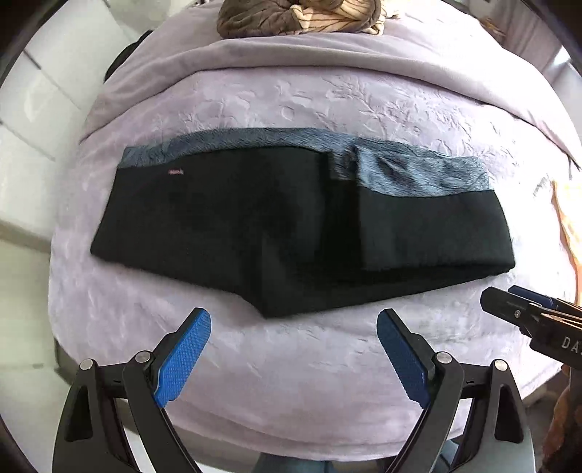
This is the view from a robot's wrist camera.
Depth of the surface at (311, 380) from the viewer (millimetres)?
Maybe 218 millimetres.
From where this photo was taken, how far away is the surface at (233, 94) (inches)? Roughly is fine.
Roughly 12 inches.
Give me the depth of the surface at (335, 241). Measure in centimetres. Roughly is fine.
23 centimetres from the camera.
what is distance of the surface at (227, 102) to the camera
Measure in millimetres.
It's 311 millimetres away.
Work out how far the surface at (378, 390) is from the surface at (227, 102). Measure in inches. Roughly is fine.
It comes to 19 inches.
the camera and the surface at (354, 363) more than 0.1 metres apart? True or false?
True
